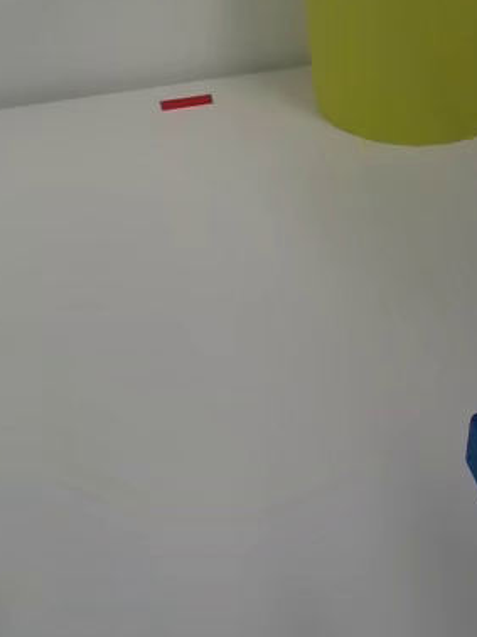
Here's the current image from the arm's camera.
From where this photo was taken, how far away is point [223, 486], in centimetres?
28.8
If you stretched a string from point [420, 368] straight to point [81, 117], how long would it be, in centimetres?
38.1
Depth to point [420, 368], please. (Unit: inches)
13.0
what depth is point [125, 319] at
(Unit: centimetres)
37.0
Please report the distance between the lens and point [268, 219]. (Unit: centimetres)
42.8
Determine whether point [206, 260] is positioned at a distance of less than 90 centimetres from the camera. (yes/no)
yes
